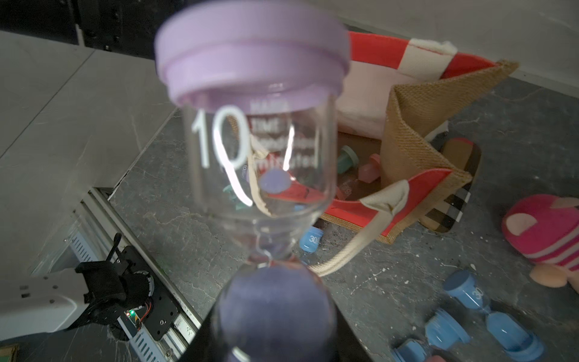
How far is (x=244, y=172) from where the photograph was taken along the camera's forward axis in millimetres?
72

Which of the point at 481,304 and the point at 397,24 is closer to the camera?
the point at 481,304

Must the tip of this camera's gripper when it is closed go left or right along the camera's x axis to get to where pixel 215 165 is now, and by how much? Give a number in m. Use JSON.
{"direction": "left", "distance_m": 0.025}

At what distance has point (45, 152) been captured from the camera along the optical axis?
0.453 metres

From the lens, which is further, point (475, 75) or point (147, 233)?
point (147, 233)

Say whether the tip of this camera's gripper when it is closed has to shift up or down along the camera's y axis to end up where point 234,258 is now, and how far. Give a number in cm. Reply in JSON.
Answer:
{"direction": "down", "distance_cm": 9.8}

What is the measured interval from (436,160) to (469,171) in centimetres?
26.8

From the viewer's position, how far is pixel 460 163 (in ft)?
1.108

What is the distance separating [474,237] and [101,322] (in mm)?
631

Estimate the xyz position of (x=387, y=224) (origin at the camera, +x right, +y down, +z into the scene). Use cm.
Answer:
(9.0, 3.4, 17.0)

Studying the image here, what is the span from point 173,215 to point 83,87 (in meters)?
0.328

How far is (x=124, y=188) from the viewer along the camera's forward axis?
0.537m

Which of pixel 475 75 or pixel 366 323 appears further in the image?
pixel 366 323

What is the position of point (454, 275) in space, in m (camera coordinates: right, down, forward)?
(0.275, 0.139, 0.319)

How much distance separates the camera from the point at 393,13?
0.446m

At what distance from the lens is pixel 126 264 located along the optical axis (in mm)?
453

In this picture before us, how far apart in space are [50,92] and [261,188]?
23.60 inches

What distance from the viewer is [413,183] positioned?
161 mm

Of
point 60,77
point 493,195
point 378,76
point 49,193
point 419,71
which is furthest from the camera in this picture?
point 49,193

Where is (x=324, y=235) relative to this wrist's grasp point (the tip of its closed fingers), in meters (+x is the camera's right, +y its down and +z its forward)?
(0.083, 0.046, 0.293)

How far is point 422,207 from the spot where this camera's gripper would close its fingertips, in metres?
0.158

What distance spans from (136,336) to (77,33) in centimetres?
16.6

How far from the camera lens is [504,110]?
37.6cm

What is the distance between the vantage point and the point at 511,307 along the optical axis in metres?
0.303

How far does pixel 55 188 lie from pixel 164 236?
309 millimetres

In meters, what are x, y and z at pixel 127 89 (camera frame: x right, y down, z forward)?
(-0.389, -0.217, 0.515)

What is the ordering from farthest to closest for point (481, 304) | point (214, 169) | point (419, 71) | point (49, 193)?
1. point (49, 193)
2. point (481, 304)
3. point (419, 71)
4. point (214, 169)
